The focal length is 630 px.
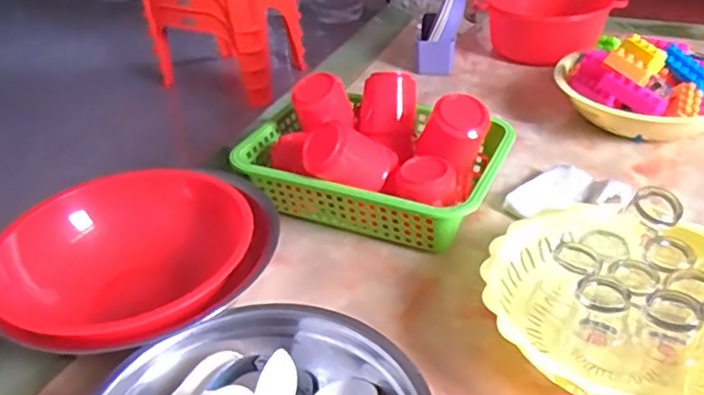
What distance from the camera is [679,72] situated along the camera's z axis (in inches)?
33.99

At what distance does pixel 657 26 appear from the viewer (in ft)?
4.053

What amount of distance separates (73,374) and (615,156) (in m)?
0.712

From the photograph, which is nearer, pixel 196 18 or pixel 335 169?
pixel 335 169

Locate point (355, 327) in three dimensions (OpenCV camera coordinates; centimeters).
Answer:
(0.3, 10.8, 52.5)

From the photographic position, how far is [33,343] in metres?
0.514

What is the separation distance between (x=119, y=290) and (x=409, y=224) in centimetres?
32.0

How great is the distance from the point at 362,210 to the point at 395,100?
0.168 m

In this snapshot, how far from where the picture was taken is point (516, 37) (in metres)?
1.123

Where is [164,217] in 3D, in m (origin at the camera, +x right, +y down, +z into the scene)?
(-0.201, 0.021, 0.676)

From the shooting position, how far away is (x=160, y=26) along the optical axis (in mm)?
2215

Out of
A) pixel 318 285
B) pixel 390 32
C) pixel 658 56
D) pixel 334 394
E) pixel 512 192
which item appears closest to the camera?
pixel 334 394

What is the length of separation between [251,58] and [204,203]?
149.4cm

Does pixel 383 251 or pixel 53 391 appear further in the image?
pixel 383 251

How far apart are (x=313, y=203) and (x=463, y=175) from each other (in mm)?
183

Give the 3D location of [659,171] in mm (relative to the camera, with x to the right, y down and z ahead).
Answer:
(402, -34, 826)

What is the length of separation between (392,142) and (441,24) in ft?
1.195

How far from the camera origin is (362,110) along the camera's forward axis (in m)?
0.806

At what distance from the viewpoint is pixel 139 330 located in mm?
544

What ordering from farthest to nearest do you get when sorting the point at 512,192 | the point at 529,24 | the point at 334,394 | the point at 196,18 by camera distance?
the point at 196,18, the point at 529,24, the point at 512,192, the point at 334,394

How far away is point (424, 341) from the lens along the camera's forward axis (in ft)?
1.975

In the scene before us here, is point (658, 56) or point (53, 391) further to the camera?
point (658, 56)

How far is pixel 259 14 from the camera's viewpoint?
6.684 ft
